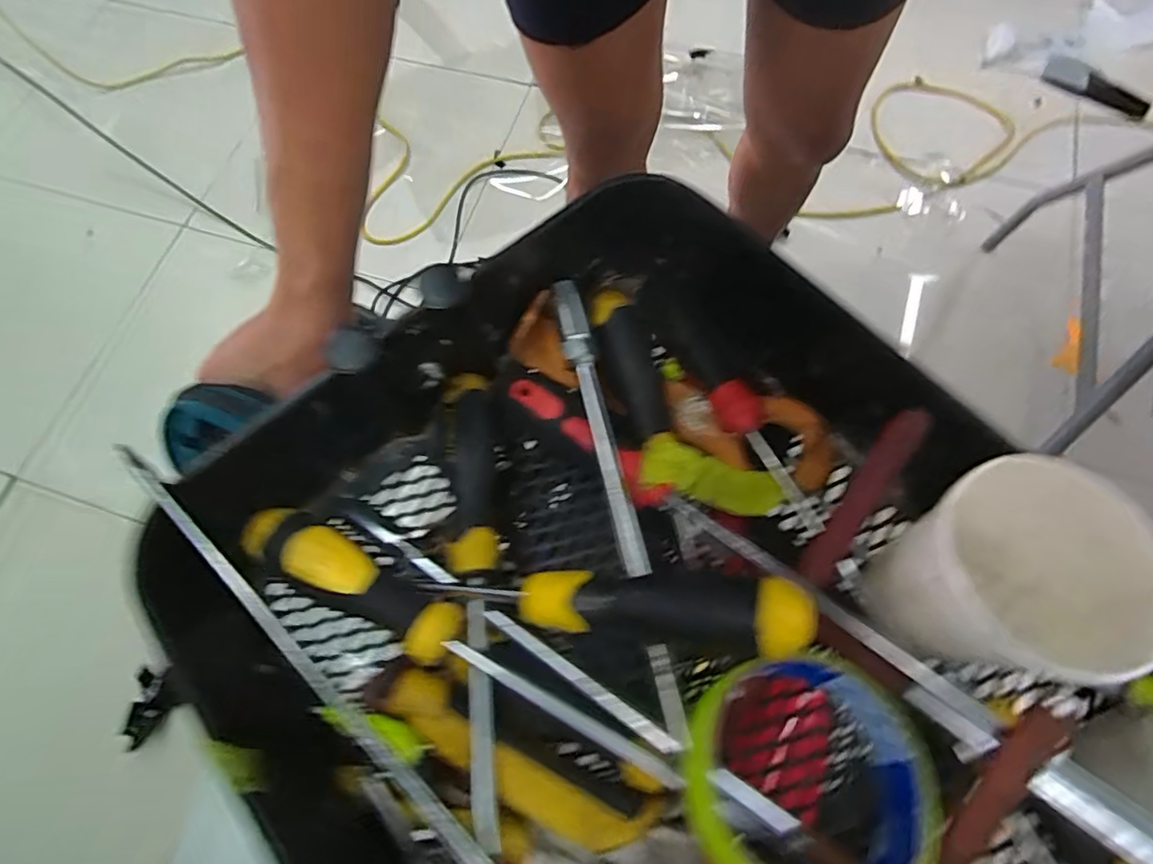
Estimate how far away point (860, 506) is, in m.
0.238
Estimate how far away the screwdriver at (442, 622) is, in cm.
25.3
